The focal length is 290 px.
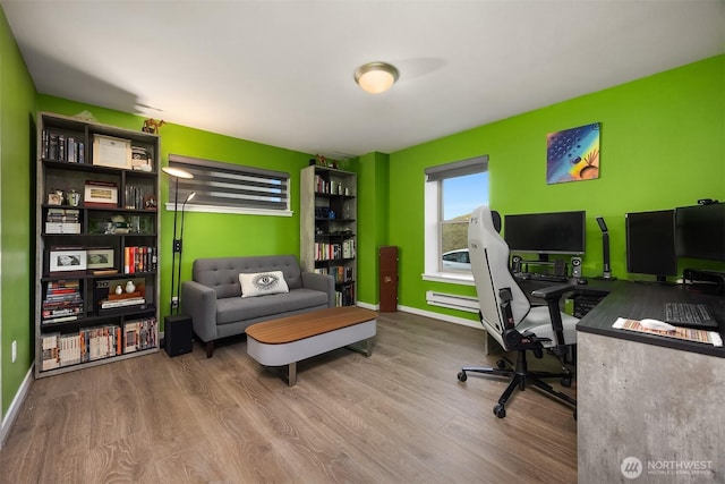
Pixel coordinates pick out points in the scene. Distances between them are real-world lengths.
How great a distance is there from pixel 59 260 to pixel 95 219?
1.70ft

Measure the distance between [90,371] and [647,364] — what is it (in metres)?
3.60

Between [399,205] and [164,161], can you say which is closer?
[164,161]

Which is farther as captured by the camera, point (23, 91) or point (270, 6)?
point (23, 91)

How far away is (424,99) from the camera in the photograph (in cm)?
278

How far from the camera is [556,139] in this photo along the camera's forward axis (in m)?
2.89

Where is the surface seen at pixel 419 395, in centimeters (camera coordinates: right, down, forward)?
(40, 108, 205)

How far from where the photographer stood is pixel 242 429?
169 cm

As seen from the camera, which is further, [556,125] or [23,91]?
[556,125]

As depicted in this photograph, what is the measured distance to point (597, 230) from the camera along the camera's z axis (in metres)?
2.66

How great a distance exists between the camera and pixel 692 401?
946mm

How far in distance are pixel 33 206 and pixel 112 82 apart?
1206mm

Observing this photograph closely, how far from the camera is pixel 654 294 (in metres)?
1.81

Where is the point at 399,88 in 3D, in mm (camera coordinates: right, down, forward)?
(328, -1361, 2586)

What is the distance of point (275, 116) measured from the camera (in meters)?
3.15

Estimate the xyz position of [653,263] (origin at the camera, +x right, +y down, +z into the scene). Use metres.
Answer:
(2.23, 0.17, 2.23)

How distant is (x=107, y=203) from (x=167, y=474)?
7.81 ft

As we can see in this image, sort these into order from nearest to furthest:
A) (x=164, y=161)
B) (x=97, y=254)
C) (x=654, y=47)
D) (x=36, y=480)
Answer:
(x=36, y=480) → (x=654, y=47) → (x=97, y=254) → (x=164, y=161)

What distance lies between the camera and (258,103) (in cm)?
286

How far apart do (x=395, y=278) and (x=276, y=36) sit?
325 cm

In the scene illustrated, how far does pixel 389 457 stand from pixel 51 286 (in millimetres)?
2903

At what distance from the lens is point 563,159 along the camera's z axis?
9.39 ft

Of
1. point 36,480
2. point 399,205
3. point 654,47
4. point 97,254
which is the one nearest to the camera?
point 36,480
